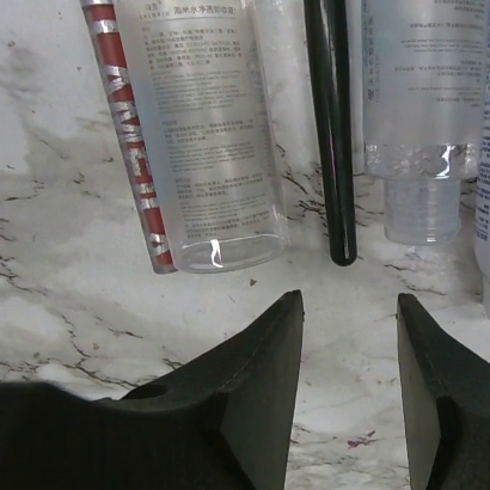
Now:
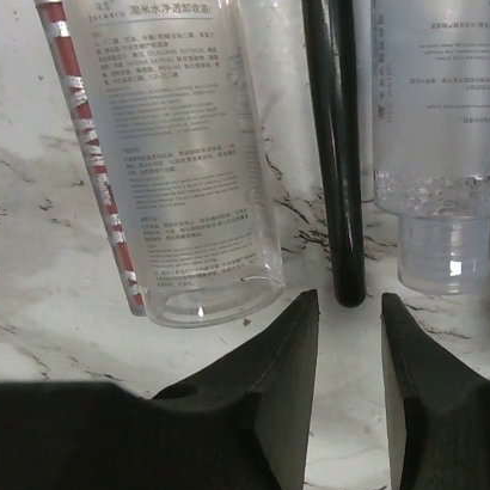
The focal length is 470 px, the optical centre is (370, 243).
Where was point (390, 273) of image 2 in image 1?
[377, 236]
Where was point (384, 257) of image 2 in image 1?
[372, 223]
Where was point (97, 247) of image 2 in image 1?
[123, 217]
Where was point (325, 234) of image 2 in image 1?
[322, 204]
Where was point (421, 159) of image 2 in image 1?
[403, 132]
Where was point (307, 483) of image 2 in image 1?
[304, 430]
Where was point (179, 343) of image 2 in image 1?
[193, 302]
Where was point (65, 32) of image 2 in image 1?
[109, 29]
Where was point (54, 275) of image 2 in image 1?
[83, 241]
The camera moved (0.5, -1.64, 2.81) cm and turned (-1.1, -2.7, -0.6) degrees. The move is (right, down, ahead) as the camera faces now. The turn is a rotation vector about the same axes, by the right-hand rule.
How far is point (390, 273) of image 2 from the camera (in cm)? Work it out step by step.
Same point in image 1: (377, 236)
Lens distortion: small
Corrected for the turn = (377, 236) rotated by (1.1, 2.7, 0.6) degrees = (399, 227)
Shift in y = 227 - 273 = -46 px
Pixels from centre = 227 - 243 = -16 px
Depth = (focal length · move down - pixels from centre · move ahead) / shift = (470 · (-1.64) - (-16) · 2.81) / (-46) = (-770.8 - (-44.96)) / (-46) = -725.84 / (-46) = 15.8 cm
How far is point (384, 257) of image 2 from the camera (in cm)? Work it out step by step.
Same point in image 1: (372, 223)
Lens distortion: small
Corrected for the turn = (372, 223) rotated by (1.1, 2.7, 0.6) degrees = (394, 214)
Shift in y = 214 - 257 = -43 px
Pixels from centre = 214 - 243 = -29 px
Depth = (focal length · move down - pixels from centre · move ahead) / shift = (470 · (-1.64) - (-29) · 2.81) / (-43) = (-770.8 - (-81.49)) / (-43) = -689.31 / (-43) = 16.0 cm
